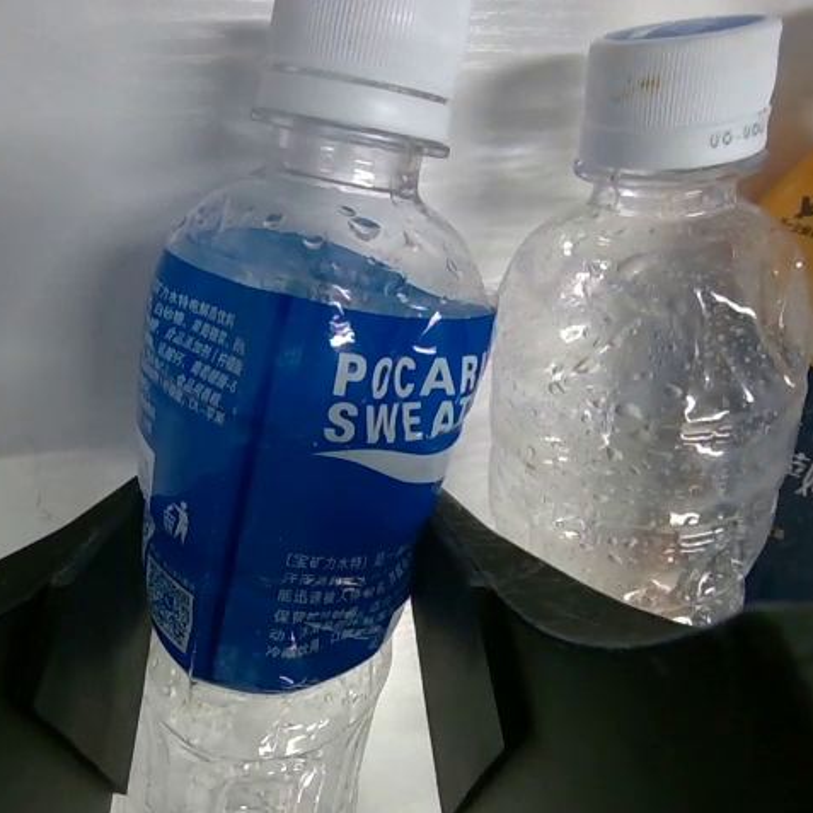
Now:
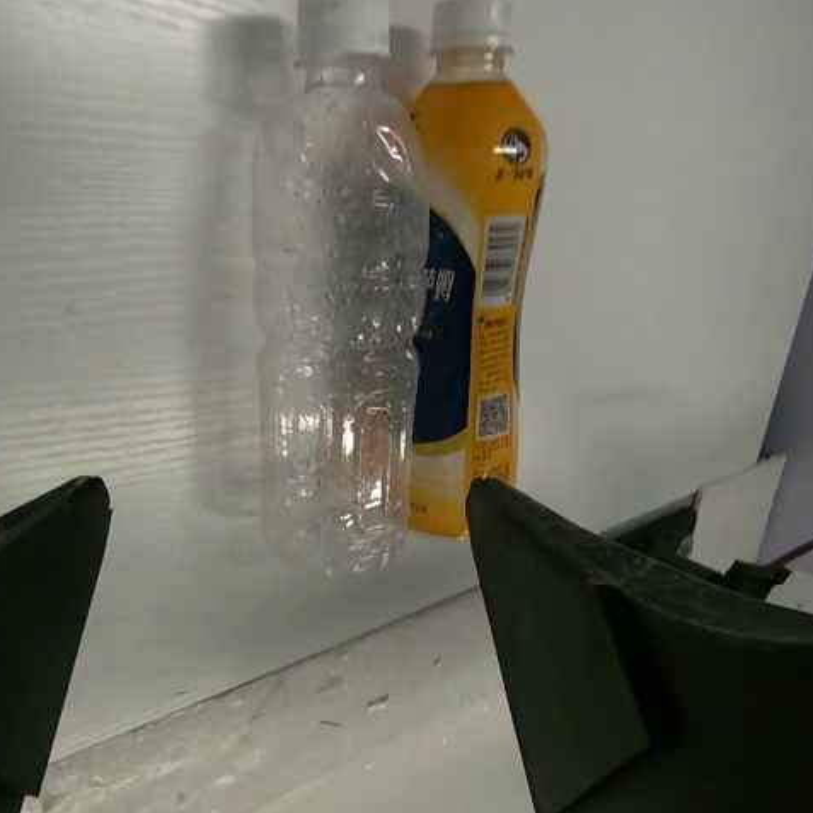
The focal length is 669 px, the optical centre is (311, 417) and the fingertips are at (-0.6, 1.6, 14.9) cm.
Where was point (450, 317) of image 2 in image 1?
out of view
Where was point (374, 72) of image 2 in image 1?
[727, 181]
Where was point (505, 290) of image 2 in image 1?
out of view
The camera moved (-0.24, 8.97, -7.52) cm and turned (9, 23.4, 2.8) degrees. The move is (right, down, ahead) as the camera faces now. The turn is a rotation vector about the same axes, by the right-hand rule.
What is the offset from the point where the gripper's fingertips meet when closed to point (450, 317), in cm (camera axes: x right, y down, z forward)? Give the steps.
Same point in image 1: out of view, so can't triangulate
Estimated depth ≈ 26.6 cm
Right of the camera = (x − centre x) × depth / focal length = (450 − 311) × 26.6 / 669 = 5.5 cm
Down from the camera = (y − centre y) × depth / focal length = (317 − 417) × 26.6 / 669 = -4.0 cm
Offset = (right, down, depth) − fingertips = (5.5, -4.0, 26.6) − (-0.6, 1.6, 14.9) = (6.1, -5.6, 11.7) cm
If I closed now, would that point be between the fingertips? no
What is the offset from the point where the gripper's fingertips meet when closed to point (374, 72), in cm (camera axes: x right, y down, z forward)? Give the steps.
Same point in image 1: (727, 181)
Lens distortion: small
Without the rotation = (727, 181) rotated by (-9, -23.4, -2.8) degrees = (395, 308)
Shift in y = 308 − 72 = 236 px
Pixels from centre = 308 − 417 = -109 px
Depth = (focal length × move down − pixels from centre × move ahead) / shift = (669 × 8.97 − (-109) × (-7.52)) / 236 = (6000.93 − 819.68) / 236 = 5181.25 / 236 = 22.0 cm
Right of the camera = (x − centre x) × depth / focal length = (374 − 311) × 22.0 / 669 = 2.1 cm
Down from the camera = (y − centre y) × depth / focal length = (72 − 417) × 22.0 / 669 = -11.3 cm
Offset = (right, down, depth) − fingertips = (2.1, -11.3, 22.0) − (-0.6, 1.6, 14.9) = (2.7, -12.9, 7.1) cm
If I closed now, would that point be between the fingertips? no
